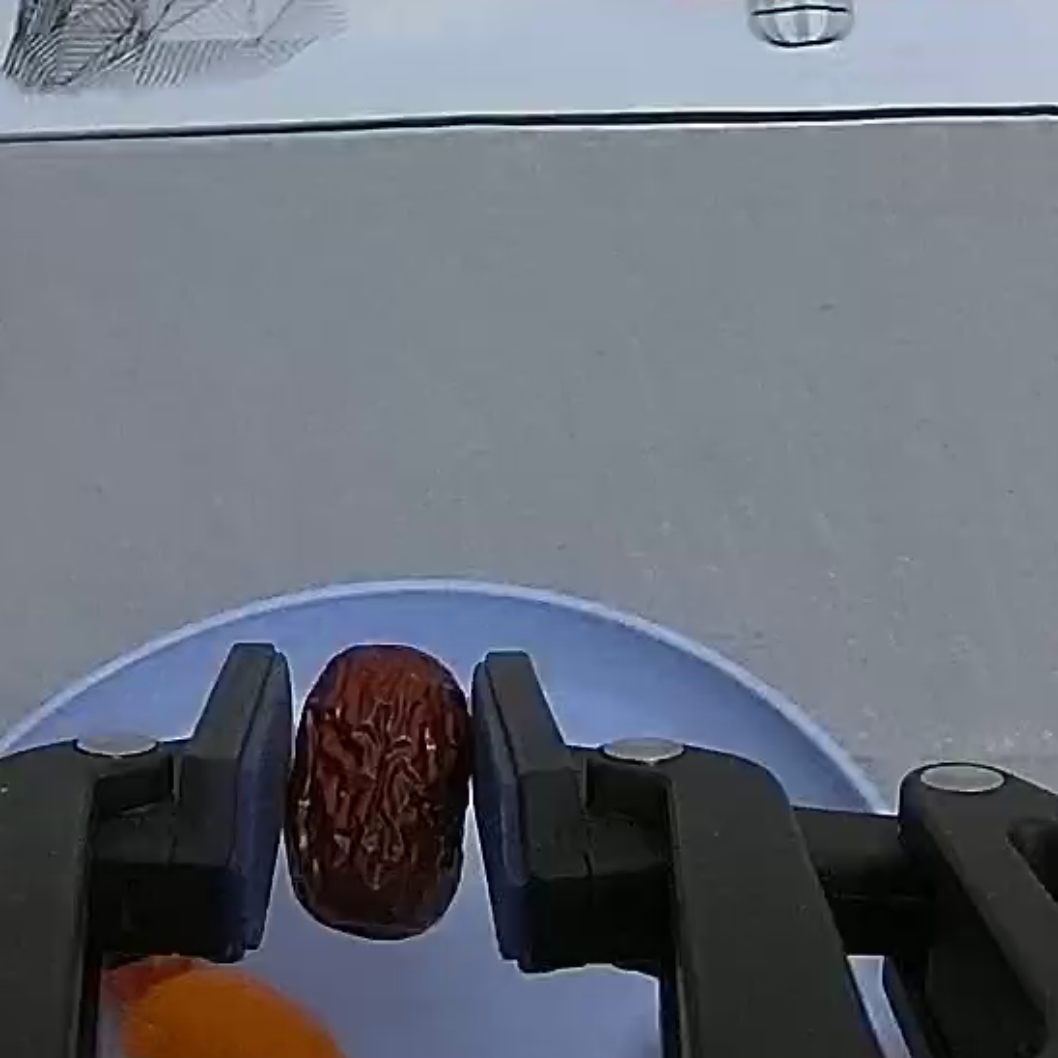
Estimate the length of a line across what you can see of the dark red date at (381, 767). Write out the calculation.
Real span ≈ 2.8 cm
Endpoints: (363, 937), (395, 645)
Span in pixels = √((395 - 363)² + (937 - 645)²) = 294 px
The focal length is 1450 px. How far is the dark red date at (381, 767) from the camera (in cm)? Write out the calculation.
Distance = focal length × real span / span in pixels = 1450 × 2.8 / 294 = 13.8 cm
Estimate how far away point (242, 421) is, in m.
0.364
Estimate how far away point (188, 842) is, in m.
0.096
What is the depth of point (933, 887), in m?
0.083
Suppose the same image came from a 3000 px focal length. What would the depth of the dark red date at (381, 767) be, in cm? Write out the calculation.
Distance = focal length × real span / span in pixels = 3000 × 2.8 / 294 = 28.6 cm
